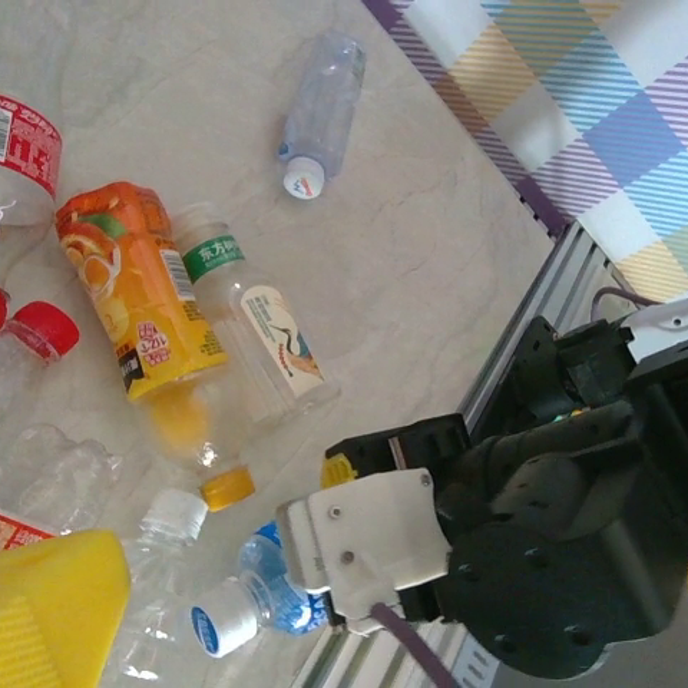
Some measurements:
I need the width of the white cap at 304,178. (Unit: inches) about 1.3 inches
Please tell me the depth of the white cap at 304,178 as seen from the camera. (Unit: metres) about 0.460 metres
